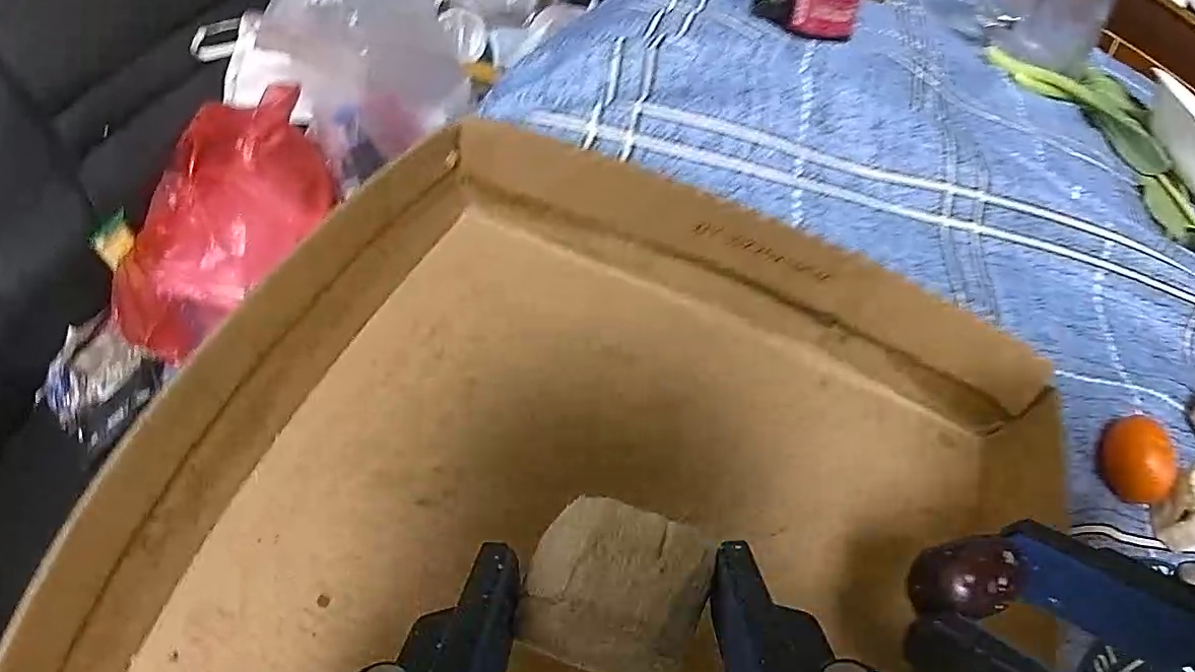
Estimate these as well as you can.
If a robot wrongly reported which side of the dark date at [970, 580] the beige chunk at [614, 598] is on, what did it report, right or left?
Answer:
Right.
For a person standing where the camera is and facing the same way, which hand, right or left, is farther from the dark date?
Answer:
Left.
